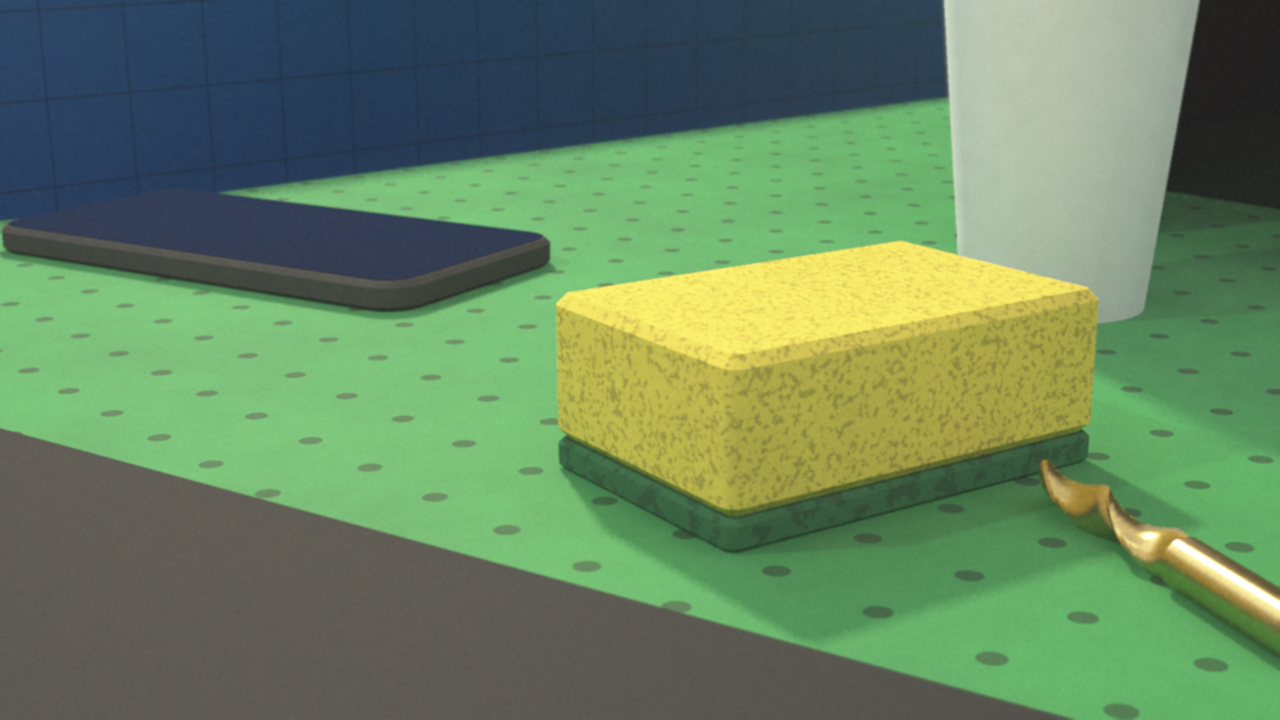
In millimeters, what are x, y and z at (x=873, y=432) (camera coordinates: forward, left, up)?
(299, -40, -12)

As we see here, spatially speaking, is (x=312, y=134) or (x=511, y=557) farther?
(x=312, y=134)

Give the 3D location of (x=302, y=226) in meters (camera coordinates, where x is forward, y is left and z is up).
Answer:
(0.514, 0.098, 0.039)

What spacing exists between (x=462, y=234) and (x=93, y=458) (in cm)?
21.2

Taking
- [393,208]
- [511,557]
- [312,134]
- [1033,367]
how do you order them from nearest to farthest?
[511,557] < [1033,367] < [393,208] < [312,134]

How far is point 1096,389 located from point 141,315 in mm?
235

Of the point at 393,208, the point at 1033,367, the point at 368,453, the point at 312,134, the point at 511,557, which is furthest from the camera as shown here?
the point at 312,134

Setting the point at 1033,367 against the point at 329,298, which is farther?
the point at 329,298

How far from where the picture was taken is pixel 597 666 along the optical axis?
0.221 metres

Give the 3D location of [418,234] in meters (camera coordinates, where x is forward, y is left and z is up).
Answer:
(0.502, 0.063, 0.036)

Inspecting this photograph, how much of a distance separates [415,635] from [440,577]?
20 millimetres

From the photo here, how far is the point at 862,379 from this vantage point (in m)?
0.295

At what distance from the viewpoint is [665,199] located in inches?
23.57

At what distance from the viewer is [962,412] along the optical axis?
1.018ft

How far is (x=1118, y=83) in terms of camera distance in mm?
412

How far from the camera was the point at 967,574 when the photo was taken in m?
0.281

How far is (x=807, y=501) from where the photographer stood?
0.970 ft

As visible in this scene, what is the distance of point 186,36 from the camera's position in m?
0.711

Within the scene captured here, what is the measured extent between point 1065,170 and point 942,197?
181mm

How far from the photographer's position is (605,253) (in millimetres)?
515

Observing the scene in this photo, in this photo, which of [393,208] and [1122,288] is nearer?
[1122,288]

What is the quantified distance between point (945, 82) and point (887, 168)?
1.270 feet
